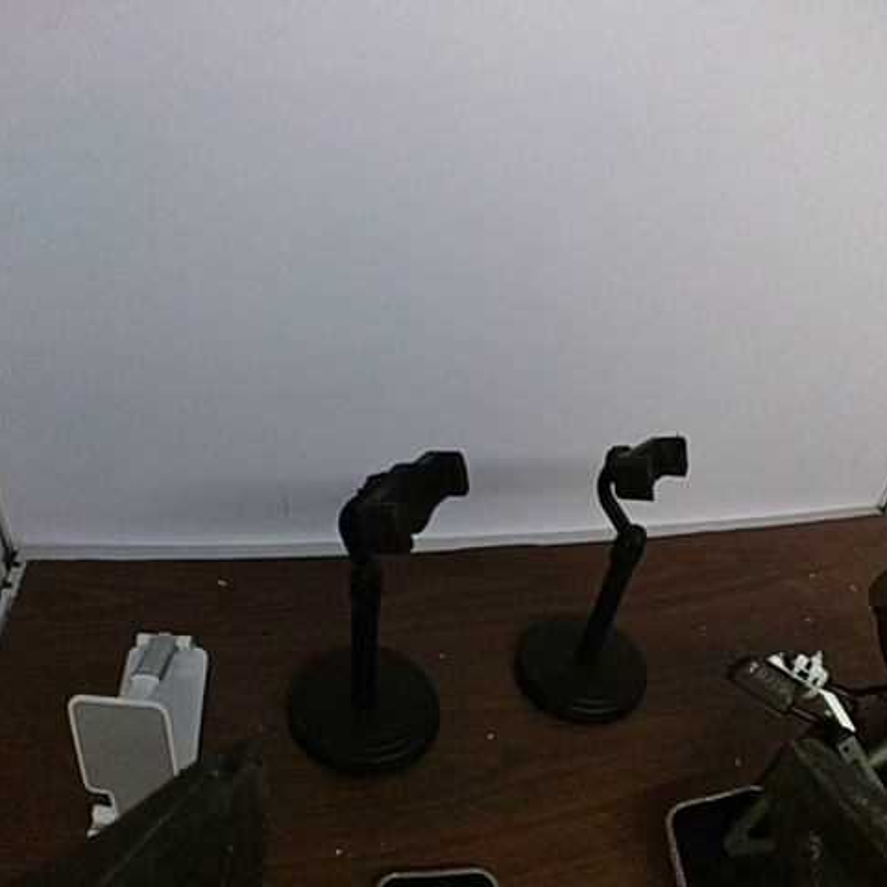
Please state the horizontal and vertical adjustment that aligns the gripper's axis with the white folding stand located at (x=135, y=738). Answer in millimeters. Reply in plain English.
The alignment correction needed for the white folding stand located at (x=135, y=738) in gripper coordinates is 223 mm left and 179 mm down.
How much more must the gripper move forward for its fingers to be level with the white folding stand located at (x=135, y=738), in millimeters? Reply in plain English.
Projected onto the approach axis, the distance from the fingertips to the white folding stand located at (x=135, y=738) comes to 133 mm.
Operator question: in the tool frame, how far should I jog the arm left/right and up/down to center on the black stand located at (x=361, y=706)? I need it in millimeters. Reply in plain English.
Aligning the claw with the black stand located at (x=361, y=706) in the end effector's frame takes 113 mm left and 241 mm down.
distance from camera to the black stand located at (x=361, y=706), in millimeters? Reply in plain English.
In camera coordinates, the black stand located at (x=361, y=706) has a depth of 410 mm.
